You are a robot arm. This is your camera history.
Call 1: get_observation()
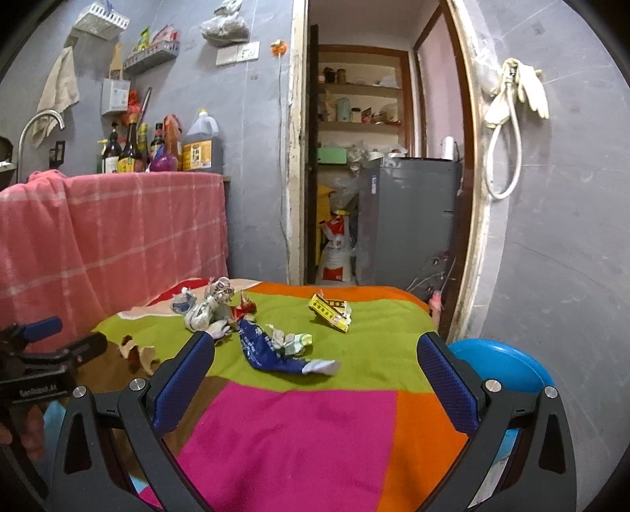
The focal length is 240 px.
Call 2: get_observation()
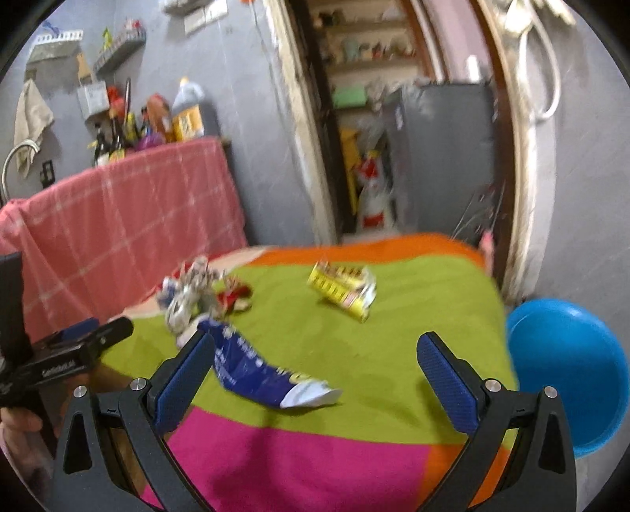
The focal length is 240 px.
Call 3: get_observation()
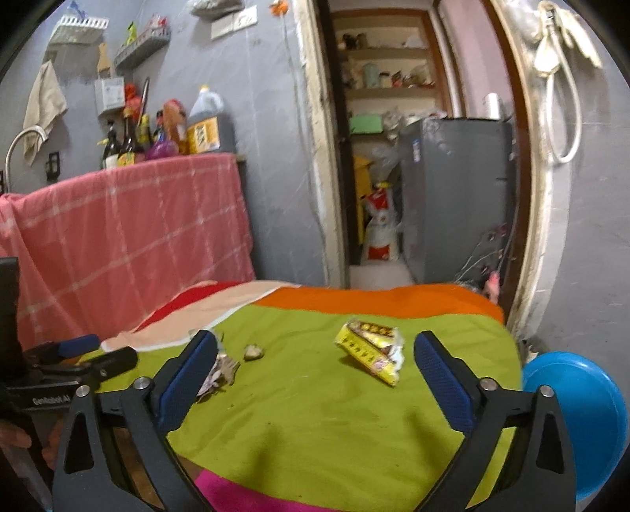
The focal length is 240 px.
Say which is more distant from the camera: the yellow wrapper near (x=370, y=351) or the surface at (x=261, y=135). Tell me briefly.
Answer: That's the surface at (x=261, y=135).
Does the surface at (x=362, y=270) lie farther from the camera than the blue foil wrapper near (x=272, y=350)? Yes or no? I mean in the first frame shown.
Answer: yes
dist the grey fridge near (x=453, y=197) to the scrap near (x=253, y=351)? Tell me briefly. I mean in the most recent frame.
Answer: ~1.005 m
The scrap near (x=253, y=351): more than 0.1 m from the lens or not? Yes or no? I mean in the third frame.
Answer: yes
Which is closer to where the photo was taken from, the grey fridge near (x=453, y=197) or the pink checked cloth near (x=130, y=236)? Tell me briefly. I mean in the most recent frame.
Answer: The nearer one is the pink checked cloth.
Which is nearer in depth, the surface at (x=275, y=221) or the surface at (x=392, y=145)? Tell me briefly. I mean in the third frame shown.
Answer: The nearer one is the surface at (x=275, y=221).
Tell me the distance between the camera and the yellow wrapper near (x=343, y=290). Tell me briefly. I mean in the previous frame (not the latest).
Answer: Close to 0.221 m.
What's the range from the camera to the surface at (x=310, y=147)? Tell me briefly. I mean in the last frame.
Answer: Close to 0.614 m.
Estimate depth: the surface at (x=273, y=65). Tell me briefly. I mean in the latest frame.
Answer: Estimated at 0.522 m.
